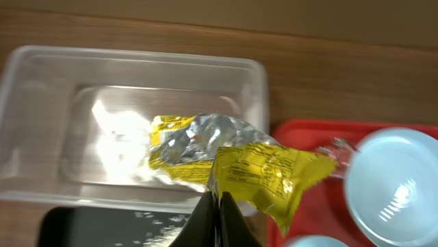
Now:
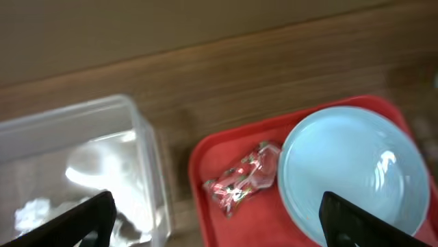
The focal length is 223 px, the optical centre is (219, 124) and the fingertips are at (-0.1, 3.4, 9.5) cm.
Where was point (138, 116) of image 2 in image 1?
[261, 83]
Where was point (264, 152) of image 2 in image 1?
[342, 148]
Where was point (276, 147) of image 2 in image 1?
[350, 147]
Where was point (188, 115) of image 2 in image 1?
[277, 96]
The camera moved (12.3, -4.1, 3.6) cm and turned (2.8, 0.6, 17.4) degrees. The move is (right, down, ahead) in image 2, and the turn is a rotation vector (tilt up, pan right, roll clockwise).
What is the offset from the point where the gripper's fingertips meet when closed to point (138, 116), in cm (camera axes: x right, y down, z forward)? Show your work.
Same point in image 1: (261, 83)
Lens distortion: small
Corrected for the turn = (261, 83) rotated by (-2.8, -0.6, -17.4) degrees = (246, 84)
Disparity in x = 246 − 138 = 108 px
Pixels from centre = 246 − 219 = 27 px
Depth = (focal length × move right − pixels from centre × move ahead) / disparity = (223 × 12.3 − 27 × 3.6) / 108 = (2742.9 − 97.2) / 108 = 2645.7 / 108 = 24.5 cm
Right of the camera = (x − centre x) × depth / focal length = (138 − 219) × 24.5 / 223 = -8.9 cm
Down from the camera = (y − centre y) × depth / focal length = (116 − 124) × 24.5 / 223 = -0.9 cm
Offset = (right, down, depth) − fingertips = (-8.9, -0.9, 24.5) − (-0.1, 3.4, 9.5) = (-8.8, -4.3, 15.0) cm
Between the fingers? no
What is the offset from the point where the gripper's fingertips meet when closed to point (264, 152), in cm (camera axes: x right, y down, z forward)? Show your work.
Same point in image 1: (342, 148)
Lens distortion: small
Corrected for the turn = (342, 148) rotated by (-2.8, -0.6, -17.4) degrees = (342, 121)
Disparity in x = 342 − 264 = 78 px
Pixels from centre = 342 − 219 = 123 px
Depth = (focal length × move right − pixels from centre × move ahead) / disparity = (223 × 12.3 − 123 × 3.6) / 78 = (2742.9 − 442.8) / 78 = 2300.1 / 78 = 29.5 cm
Right of the camera = (x − centre x) × depth / focal length = (264 − 219) × 29.5 / 223 = 6.0 cm
Down from the camera = (y − centre y) × depth / focal length = (152 − 124) × 29.5 / 223 = 3.7 cm
Offset = (right, down, depth) − fingertips = (6.0, 3.7, 29.5) − (-0.1, 3.4, 9.5) = (6.1, 0.3, 20.0) cm
Between the fingers? no
